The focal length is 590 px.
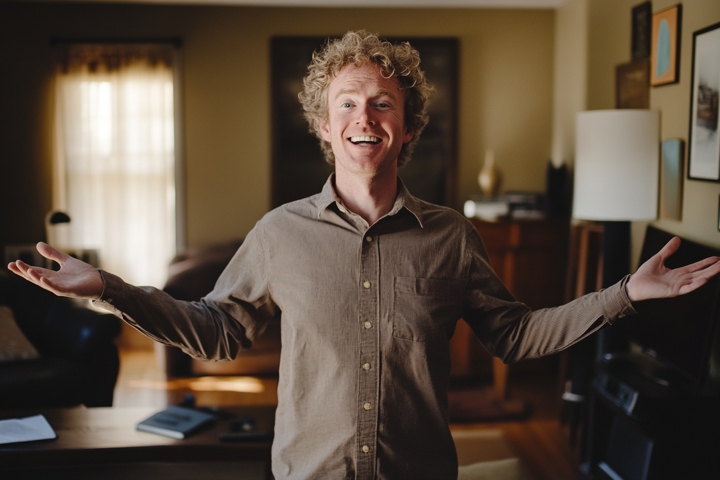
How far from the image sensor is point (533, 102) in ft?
15.3

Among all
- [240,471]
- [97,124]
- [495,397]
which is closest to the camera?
[240,471]

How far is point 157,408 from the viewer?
2471mm

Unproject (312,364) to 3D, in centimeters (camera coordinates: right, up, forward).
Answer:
(-10, -27, 127)

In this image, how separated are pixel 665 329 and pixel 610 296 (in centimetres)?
133

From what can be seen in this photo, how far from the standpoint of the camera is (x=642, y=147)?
262cm

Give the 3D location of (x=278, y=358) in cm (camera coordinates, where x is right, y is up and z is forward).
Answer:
(-55, -79, 397)

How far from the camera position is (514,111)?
15.3 feet

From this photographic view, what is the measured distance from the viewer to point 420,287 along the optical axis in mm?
1307

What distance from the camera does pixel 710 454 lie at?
6.88 feet

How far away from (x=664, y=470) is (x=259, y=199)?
340 centimetres

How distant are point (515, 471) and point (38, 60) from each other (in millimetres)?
4473

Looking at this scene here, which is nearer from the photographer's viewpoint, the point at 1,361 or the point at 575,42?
the point at 1,361

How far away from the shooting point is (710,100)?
2359 millimetres

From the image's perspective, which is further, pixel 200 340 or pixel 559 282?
pixel 559 282

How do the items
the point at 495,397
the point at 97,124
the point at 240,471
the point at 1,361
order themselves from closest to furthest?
1. the point at 240,471
2. the point at 1,361
3. the point at 495,397
4. the point at 97,124

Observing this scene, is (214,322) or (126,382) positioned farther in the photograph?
(126,382)

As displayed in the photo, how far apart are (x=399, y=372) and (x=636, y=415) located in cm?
144

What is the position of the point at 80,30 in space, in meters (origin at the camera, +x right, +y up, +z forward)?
(-2.13, 1.59, 4.52)

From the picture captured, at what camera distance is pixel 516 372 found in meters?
4.30

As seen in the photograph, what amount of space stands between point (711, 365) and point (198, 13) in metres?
4.11

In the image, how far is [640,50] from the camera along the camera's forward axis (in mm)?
3154

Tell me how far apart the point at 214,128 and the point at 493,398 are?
2874 millimetres
